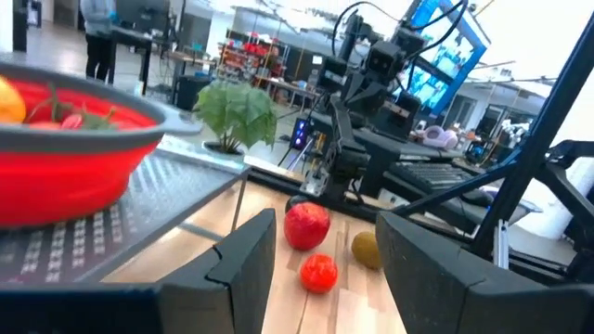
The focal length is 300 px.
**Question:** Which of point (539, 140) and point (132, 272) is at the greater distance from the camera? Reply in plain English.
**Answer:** Point (539, 140) is further.

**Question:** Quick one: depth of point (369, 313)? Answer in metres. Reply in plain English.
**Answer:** 0.421 m.

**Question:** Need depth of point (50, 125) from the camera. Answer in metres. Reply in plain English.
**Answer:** Roughly 0.255 m from the viewpoint.

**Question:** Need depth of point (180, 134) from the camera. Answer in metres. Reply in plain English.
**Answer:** The camera is 0.233 m from point (180, 134).

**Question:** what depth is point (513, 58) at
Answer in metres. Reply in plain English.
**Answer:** It's 4.584 m away.

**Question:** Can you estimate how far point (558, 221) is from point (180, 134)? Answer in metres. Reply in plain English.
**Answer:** I'd say 4.841 m.

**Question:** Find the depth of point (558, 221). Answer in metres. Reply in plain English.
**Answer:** Depth: 3.700 m.

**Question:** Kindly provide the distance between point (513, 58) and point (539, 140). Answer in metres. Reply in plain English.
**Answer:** My estimate is 5.144 m.

